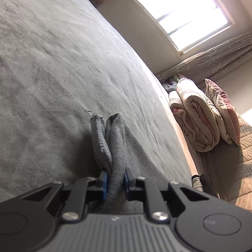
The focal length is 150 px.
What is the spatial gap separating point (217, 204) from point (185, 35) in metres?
2.748

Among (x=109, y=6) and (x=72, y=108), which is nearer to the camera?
(x=72, y=108)

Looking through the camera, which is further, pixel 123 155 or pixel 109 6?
pixel 109 6

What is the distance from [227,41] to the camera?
175.1cm

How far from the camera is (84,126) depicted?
213mm

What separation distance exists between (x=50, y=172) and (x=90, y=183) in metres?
0.058

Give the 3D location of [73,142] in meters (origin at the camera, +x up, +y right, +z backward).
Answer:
(-0.020, -0.064, -0.179)

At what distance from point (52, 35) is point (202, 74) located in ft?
8.154

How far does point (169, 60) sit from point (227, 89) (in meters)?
0.999

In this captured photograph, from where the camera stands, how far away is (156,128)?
52.1 cm

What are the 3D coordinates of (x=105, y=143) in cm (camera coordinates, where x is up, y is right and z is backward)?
(-1.9, -2.3, -16.8)

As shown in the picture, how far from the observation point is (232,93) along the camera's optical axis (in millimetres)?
1765

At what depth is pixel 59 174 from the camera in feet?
0.455

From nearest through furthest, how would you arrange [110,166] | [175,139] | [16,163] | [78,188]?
[78,188] → [16,163] → [110,166] → [175,139]

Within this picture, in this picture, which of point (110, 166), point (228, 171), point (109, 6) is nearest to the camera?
point (110, 166)

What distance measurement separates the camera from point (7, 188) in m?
0.087

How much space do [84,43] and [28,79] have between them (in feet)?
0.938

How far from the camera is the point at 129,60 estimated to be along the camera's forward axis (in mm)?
786

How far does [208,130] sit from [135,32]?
6.032 feet

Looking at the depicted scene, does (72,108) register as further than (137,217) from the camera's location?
Yes

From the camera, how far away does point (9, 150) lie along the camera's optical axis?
0.104m

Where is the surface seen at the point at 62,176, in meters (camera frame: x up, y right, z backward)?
(-0.051, -0.064, -0.141)

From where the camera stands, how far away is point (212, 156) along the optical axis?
44.48 inches
